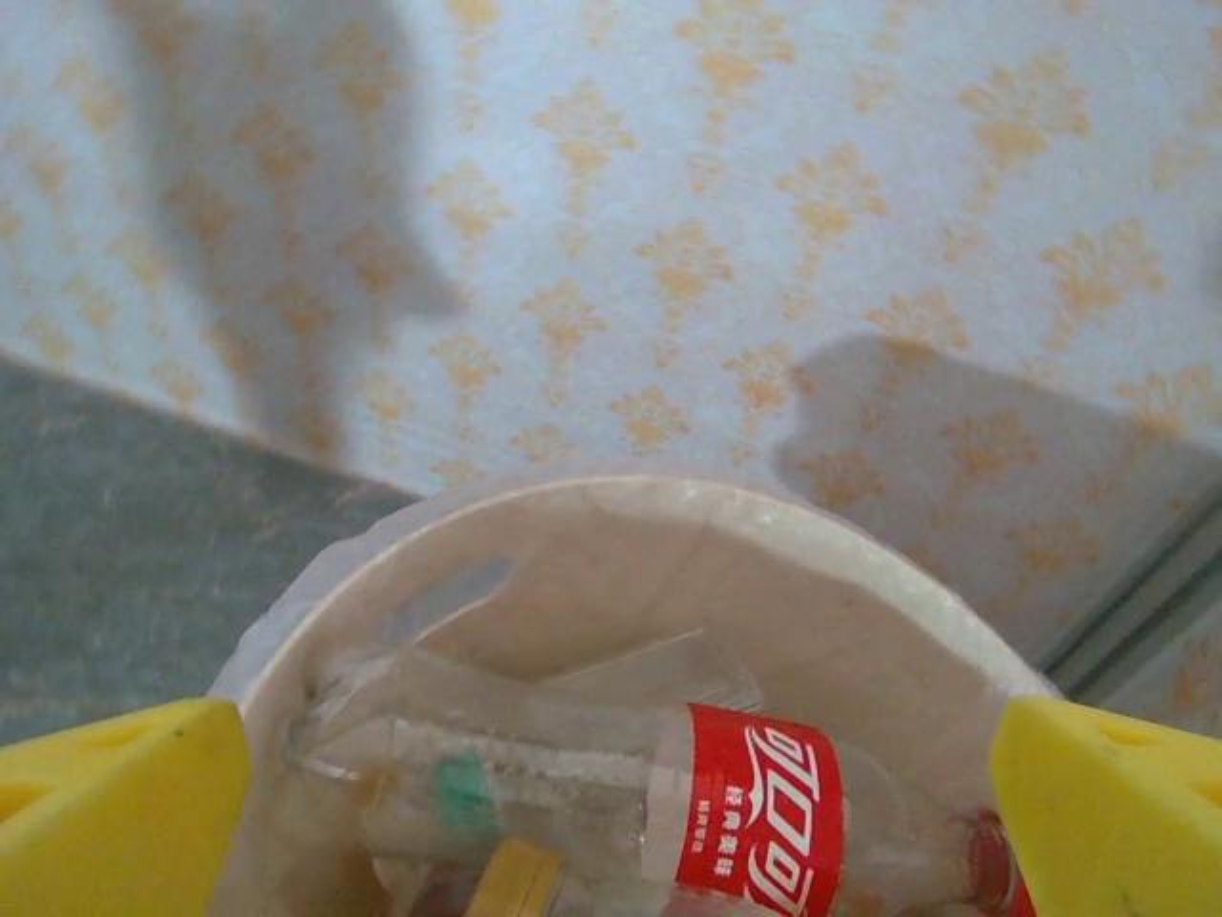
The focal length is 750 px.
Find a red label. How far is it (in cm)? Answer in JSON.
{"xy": [766, 816], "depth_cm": 21.0}
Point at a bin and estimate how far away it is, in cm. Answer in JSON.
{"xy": [579, 562], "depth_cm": 32.4}
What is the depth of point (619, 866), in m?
0.211
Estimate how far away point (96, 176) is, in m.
0.554
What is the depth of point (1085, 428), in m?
0.441
